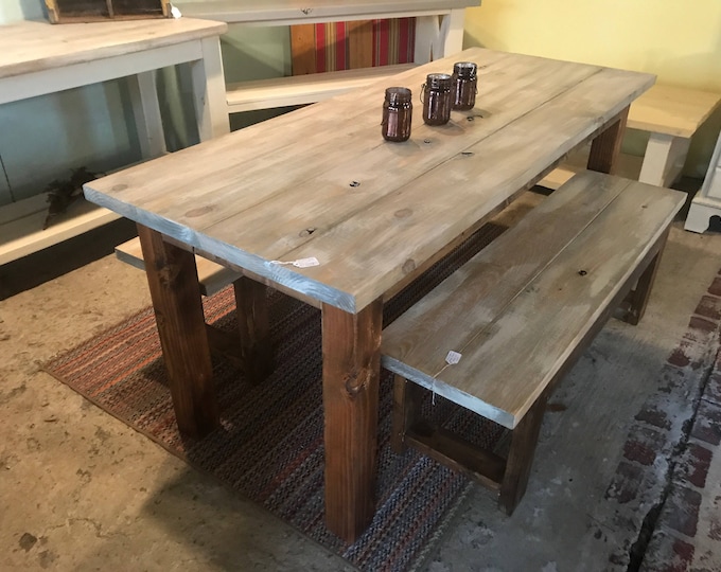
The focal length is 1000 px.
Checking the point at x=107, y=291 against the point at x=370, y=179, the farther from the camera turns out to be the point at x=107, y=291.
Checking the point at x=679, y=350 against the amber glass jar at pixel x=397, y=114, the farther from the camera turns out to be the point at x=679, y=350.
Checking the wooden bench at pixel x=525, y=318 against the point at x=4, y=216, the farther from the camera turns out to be the point at x=4, y=216.
